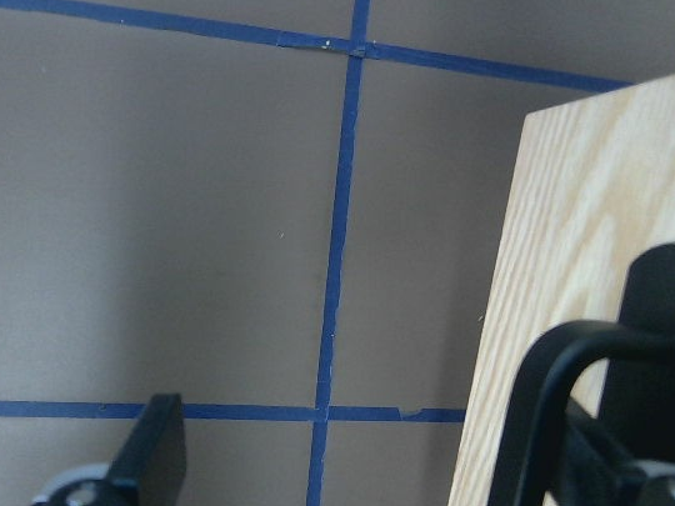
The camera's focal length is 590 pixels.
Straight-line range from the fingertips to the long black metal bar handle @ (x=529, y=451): 4.6 centimetres.
